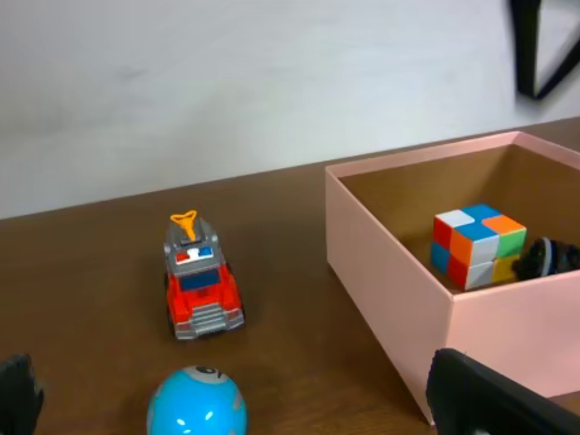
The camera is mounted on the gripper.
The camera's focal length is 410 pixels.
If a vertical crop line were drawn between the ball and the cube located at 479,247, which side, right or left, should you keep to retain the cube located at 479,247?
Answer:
right
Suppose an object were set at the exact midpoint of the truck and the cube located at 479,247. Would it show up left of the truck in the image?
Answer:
no
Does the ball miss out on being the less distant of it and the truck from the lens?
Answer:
no
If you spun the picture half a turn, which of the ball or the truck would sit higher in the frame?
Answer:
the ball
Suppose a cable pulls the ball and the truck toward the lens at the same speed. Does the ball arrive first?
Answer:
yes
